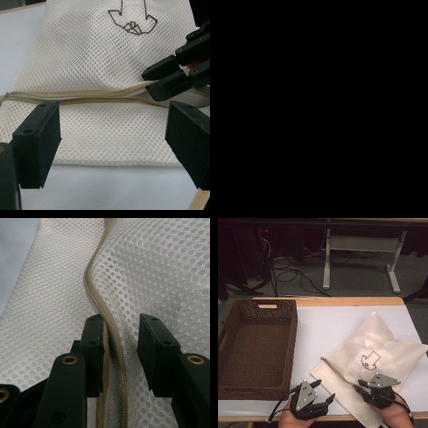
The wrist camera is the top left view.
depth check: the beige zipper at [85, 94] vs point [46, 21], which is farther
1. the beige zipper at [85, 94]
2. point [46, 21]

2. point [46, 21]

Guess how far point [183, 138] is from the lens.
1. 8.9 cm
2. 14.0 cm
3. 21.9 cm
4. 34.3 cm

1. 8.9 cm

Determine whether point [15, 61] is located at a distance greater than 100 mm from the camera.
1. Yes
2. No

1. Yes

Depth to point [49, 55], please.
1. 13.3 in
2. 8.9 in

2. 8.9 in

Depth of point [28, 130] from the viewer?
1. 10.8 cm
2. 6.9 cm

2. 6.9 cm

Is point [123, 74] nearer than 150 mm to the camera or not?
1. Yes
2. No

2. No

